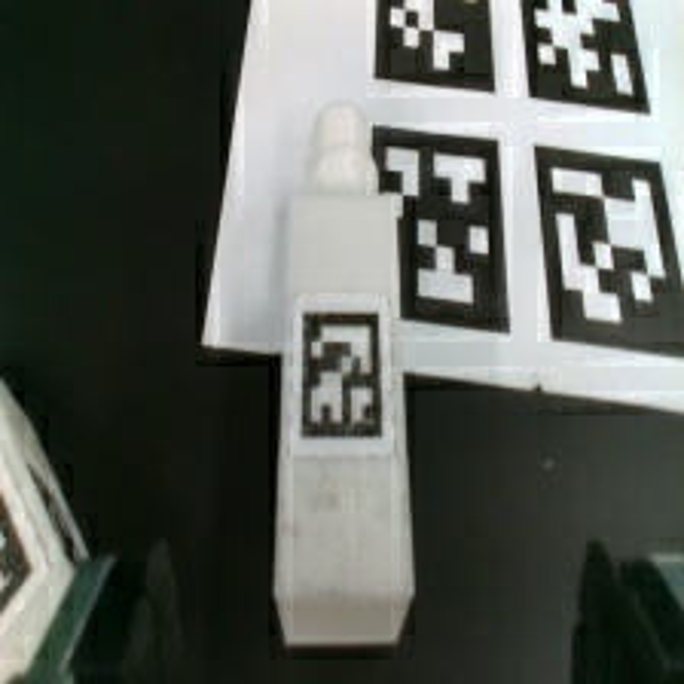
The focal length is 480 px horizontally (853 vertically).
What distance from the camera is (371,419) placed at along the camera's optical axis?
11.6 cm

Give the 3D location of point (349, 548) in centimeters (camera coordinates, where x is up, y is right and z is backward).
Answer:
(-2.6, 0.1, -10.7)

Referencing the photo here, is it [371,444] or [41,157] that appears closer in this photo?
[371,444]

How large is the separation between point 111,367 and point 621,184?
181mm

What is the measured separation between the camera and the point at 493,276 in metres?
0.165

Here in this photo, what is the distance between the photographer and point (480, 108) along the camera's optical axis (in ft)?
0.617

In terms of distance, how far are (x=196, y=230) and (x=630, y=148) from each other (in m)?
0.162

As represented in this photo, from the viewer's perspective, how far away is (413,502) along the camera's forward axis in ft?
0.465

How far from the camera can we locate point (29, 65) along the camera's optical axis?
0.620ft

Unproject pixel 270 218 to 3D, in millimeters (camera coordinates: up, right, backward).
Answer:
(24, -27, -170)

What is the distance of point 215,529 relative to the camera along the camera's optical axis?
0.138 m

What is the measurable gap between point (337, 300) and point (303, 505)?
0.108 feet

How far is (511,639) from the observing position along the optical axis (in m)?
0.131

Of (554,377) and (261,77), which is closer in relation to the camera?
(554,377)

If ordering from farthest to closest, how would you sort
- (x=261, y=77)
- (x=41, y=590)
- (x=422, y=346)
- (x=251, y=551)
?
(x=261, y=77), (x=422, y=346), (x=251, y=551), (x=41, y=590)

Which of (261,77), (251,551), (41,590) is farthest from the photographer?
(261,77)

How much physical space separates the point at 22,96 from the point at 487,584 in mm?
193

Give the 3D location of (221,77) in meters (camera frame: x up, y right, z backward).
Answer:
(0.057, -0.049, -0.190)

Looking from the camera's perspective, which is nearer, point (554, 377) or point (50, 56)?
point (554, 377)

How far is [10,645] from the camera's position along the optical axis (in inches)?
3.97

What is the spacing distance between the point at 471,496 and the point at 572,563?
2.9 cm

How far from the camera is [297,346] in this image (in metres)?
0.122

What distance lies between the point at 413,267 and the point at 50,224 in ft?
0.412
